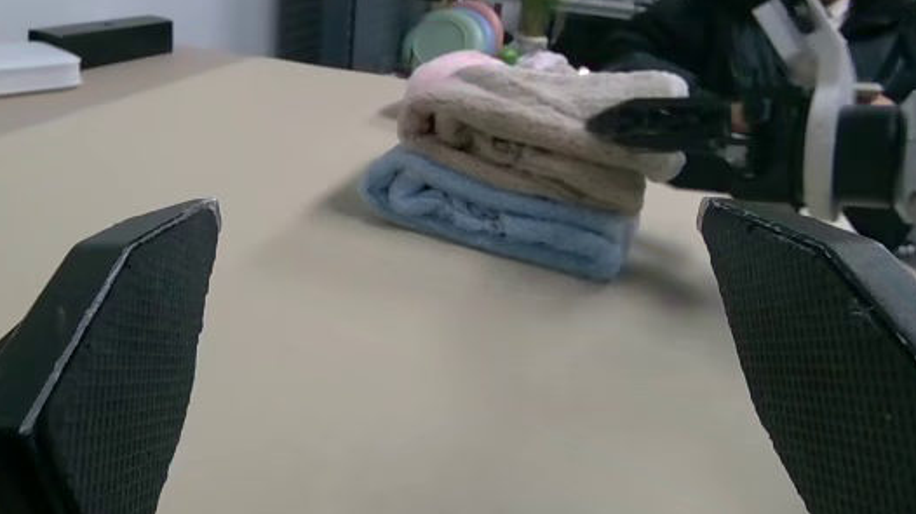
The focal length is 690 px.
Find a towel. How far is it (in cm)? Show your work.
Position in the image: (410, 190)
Endpoints: (366, 176), (625, 255)
Apparent size = √((625 − 366)² + (255 − 176)²) = 271 px
Real size ≈ 15.2 cm
Depth = focal length × real size / apparent size = 690 × 15.2 / 271 = 38.7 cm
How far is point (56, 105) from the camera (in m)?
0.573
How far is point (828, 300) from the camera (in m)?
0.072
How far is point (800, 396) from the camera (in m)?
0.076
